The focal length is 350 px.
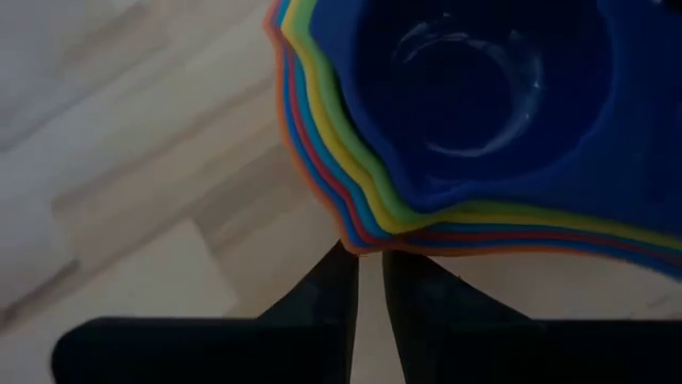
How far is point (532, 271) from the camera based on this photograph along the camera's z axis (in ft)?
0.429

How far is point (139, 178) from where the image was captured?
145 mm

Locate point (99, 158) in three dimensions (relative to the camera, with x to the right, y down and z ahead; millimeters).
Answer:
(-105, -16, 147)

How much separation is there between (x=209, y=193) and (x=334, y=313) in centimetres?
10.0

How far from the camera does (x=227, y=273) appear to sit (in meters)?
0.139

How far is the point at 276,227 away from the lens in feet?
0.457

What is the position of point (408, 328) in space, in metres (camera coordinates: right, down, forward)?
(0.015, 0.031, 0.080)

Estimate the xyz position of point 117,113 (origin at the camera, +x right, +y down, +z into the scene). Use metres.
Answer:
(-0.098, -0.036, 0.149)

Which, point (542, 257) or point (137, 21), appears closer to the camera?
point (542, 257)

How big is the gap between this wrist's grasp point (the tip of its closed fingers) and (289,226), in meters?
0.044

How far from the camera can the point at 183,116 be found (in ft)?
0.480

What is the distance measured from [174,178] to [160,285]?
4.4 cm

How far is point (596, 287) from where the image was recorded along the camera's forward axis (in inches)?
5.06

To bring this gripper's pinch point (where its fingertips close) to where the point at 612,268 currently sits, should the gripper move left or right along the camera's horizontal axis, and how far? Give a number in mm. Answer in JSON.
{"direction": "right", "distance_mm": 91}

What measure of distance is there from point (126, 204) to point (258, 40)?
3.52 inches

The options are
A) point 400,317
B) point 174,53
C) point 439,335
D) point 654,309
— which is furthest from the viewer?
point 174,53

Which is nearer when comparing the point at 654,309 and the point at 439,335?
the point at 439,335

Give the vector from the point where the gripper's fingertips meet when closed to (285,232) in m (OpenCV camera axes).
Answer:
(-0.034, -0.004, 0.029)

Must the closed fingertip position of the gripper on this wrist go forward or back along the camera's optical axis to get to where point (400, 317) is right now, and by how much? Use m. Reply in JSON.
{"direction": "back", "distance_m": 0.023}

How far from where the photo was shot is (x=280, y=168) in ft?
0.463

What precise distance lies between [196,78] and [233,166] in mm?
43

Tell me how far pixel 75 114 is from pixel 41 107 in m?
0.017

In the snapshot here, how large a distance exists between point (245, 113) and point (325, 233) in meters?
0.060

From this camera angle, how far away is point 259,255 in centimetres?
13.9

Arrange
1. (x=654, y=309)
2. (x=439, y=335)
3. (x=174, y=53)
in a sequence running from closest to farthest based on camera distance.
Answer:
(x=439, y=335)
(x=654, y=309)
(x=174, y=53)

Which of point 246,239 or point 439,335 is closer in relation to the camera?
point 439,335

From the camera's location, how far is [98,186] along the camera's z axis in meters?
0.146
